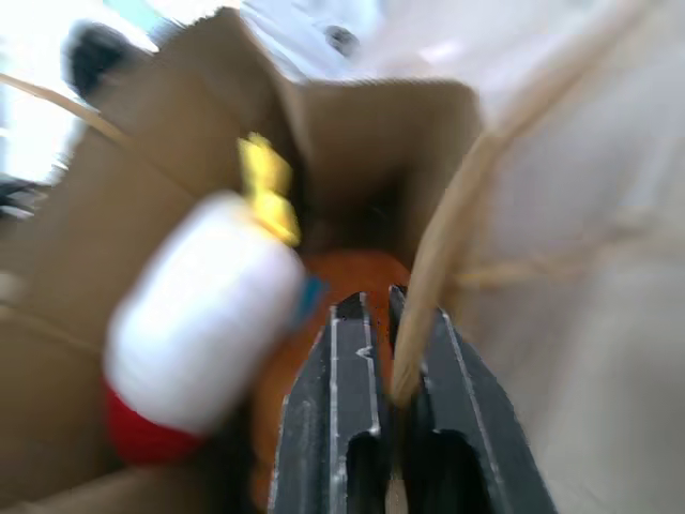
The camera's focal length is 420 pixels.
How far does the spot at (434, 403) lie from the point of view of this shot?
6.1 centimetres.
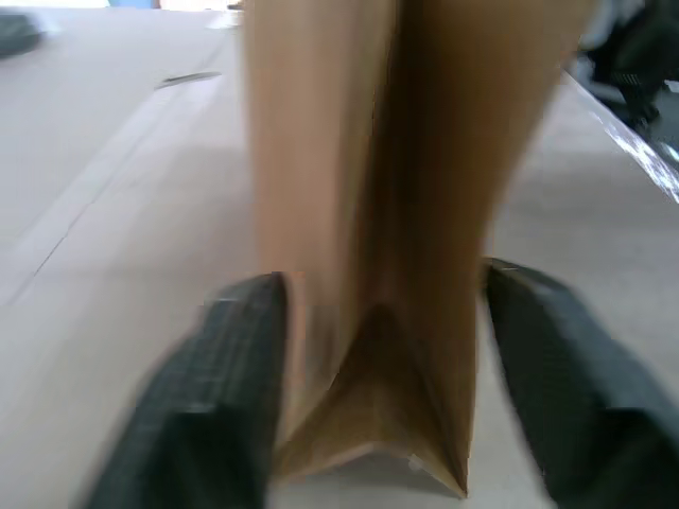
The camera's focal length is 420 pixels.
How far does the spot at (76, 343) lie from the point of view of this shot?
16.3 centimetres.
